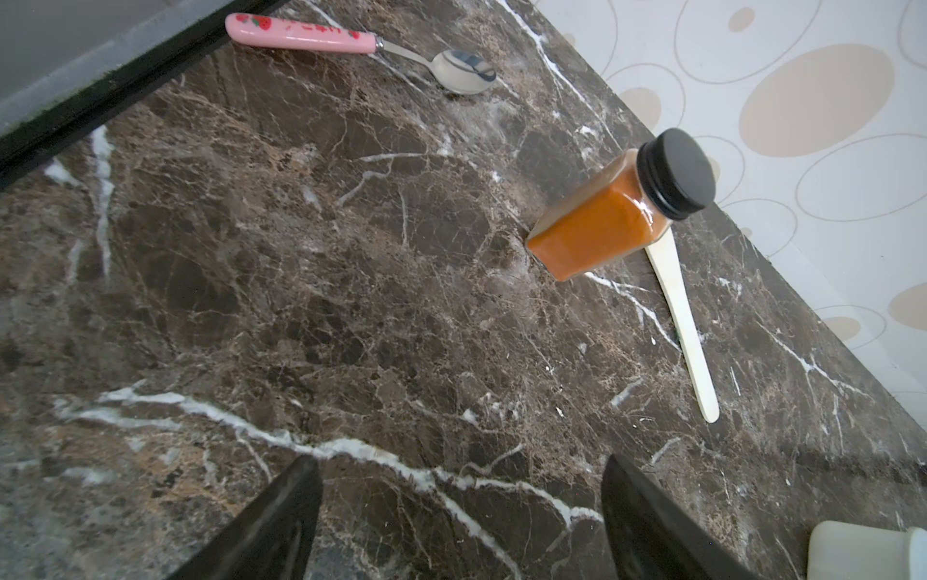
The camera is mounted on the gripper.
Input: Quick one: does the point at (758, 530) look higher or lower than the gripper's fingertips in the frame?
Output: lower
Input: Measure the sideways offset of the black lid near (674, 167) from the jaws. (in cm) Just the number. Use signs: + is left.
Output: -10.4
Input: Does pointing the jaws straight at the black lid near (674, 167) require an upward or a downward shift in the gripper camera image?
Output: up
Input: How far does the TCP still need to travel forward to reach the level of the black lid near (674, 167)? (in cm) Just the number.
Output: 10.2
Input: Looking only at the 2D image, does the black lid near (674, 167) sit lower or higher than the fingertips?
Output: higher
